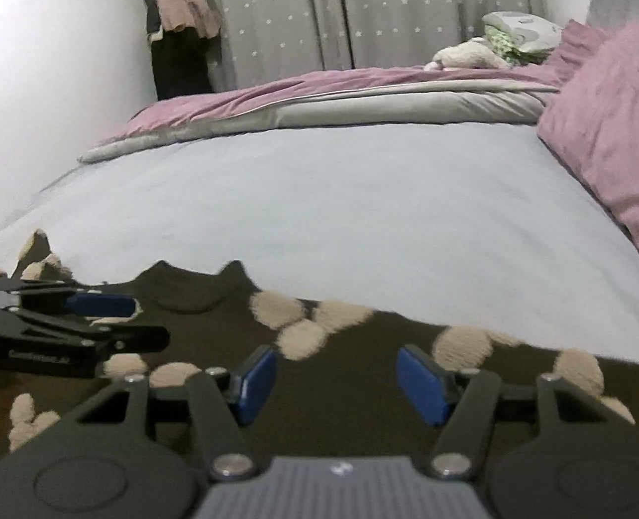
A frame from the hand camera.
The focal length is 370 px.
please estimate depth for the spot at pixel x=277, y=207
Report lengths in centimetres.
54.3cm
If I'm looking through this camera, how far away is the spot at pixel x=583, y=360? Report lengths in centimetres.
19.6cm
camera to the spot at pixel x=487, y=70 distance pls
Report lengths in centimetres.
79.3cm
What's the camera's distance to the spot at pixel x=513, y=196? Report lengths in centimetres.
44.7cm
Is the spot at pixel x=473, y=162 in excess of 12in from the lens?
Yes
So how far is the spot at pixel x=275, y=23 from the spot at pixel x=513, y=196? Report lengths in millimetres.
2282mm
